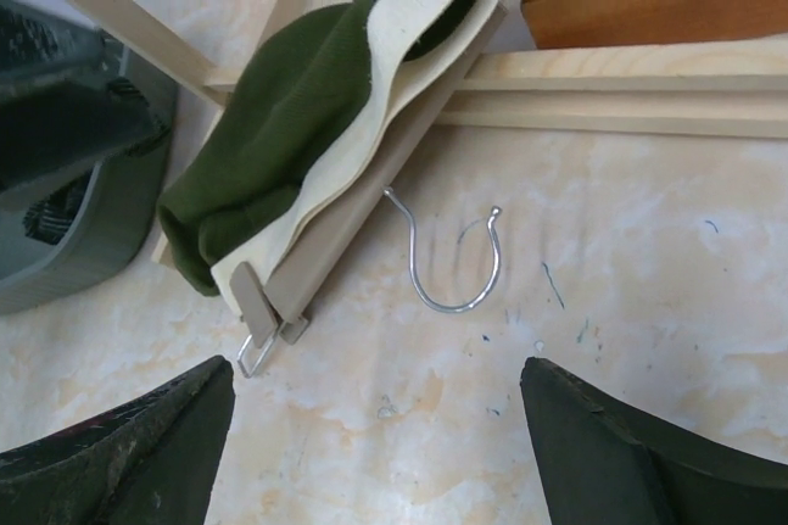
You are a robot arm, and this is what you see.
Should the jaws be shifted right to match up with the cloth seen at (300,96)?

Nope.

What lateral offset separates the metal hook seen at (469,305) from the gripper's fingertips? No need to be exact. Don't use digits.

Right four centimetres.

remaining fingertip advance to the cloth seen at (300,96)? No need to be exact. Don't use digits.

Sixteen centimetres.

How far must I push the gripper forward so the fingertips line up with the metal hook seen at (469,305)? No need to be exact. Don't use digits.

Eight centimetres.

